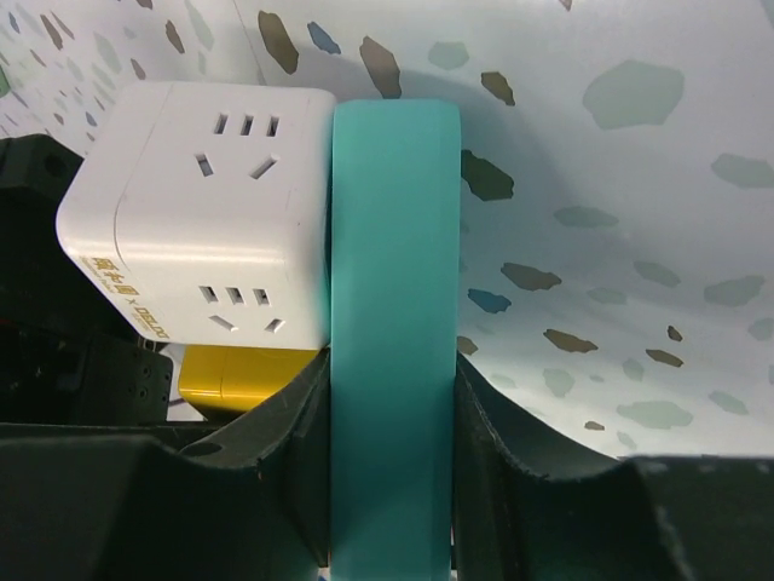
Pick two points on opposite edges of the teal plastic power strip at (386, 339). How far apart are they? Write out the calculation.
Actual span ≈ 2.9 cm
Endpoints: (332, 339), (455, 341)
Span in pixels = sqrt((455 - 332)^2 + (341 - 339)^2) = 123 px
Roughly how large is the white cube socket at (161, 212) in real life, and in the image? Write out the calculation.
Actual span ≈ 5.9 cm
Endpoints: (60, 208), (327, 219)
Span in pixels = sqrt((327 - 60)^2 + (219 - 208)^2) = 267 px
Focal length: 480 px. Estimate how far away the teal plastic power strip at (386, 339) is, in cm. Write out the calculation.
Distance = focal length * actual span / span in pixels = 480 * 2.9 / 123 = 11.3 cm
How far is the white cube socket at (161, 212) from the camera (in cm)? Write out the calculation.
Distance = focal length * actual span / span in pixels = 480 * 5.9 / 267 = 10.6 cm
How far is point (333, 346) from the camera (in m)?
0.114
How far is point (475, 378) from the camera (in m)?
0.121
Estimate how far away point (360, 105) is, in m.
0.115
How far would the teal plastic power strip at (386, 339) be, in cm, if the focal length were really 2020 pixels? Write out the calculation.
Distance = focal length * actual span / span in pixels = 2020 * 2.9 / 123 = 47.6 cm
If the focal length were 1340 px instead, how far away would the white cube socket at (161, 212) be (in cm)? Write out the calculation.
Distance = focal length * actual span / span in pixels = 1340 * 5.9 / 267 = 29.6 cm
